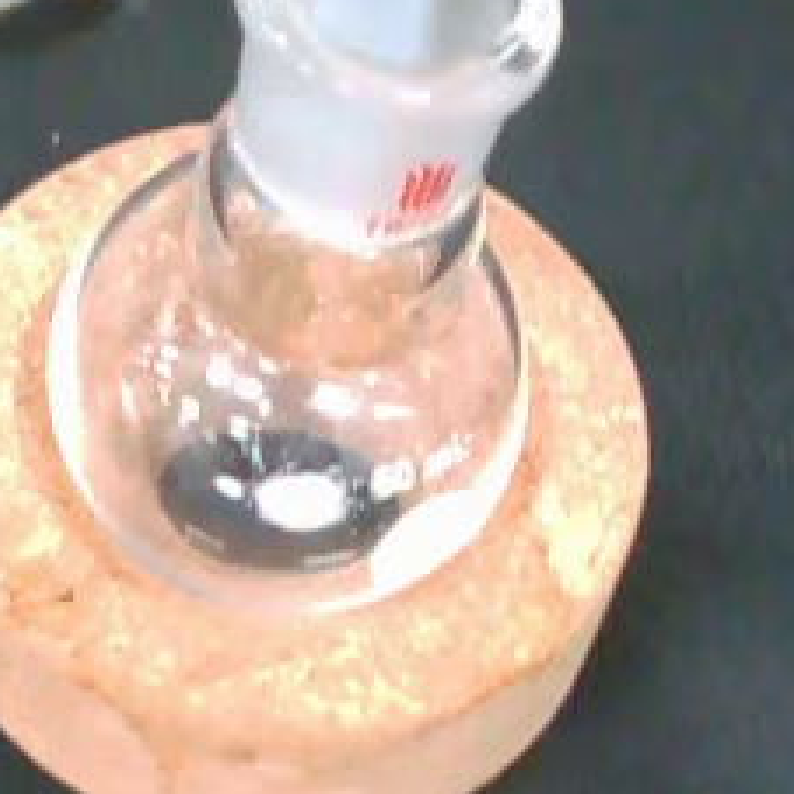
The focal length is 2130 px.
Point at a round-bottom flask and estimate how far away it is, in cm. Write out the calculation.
Position in the image: (285, 344)
Endpoints: (107, 229), (494, 262)
Size in pixels = √((494 − 107)² + (262 − 229)²) = 388 px
Physical size ≈ 3.9 cm
Depth = focal length × physical size / size in pixels = 2130 × 3.9 / 388 = 21.4 cm
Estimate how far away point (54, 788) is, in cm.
23.3
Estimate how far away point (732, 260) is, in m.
0.281
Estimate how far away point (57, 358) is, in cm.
21.9
